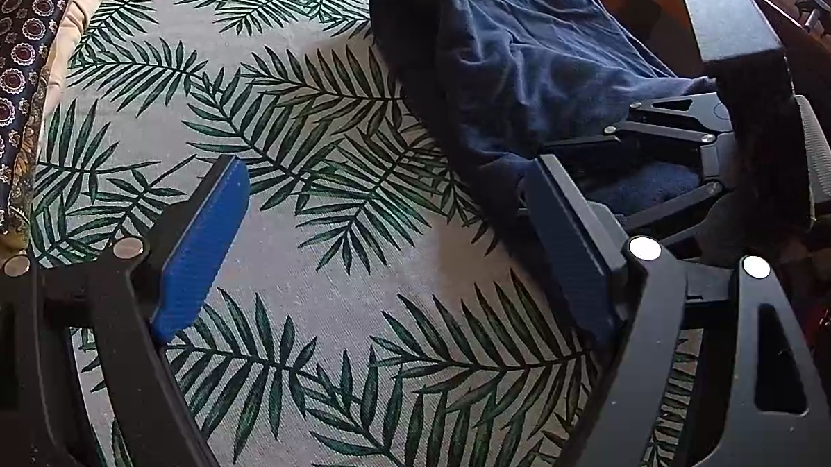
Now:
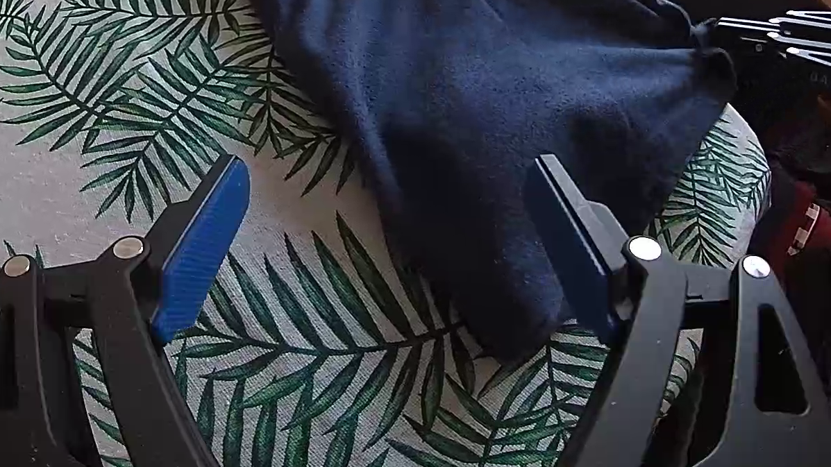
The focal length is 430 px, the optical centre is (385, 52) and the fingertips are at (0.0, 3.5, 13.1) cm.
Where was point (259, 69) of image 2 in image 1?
[440, 152]
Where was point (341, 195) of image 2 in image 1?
[512, 255]
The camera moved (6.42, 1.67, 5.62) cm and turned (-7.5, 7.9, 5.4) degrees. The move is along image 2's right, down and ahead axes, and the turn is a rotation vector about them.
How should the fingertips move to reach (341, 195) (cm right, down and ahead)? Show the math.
Same point in image 1: (512, 255)
Lens distortion: too large to triangulate
Estimated depth ≈ 16.6 cm
Right of the camera ≈ -1.8 cm
Down from the camera ≈ 5.8 cm
From the fingertips = (right, down, depth) − fingertips = (-1.8, 5.8, 16.6) − (0.0, 3.5, 13.1) = (-1.8, 2.3, 3.5) cm
Would closing now pinch that exact spot? no
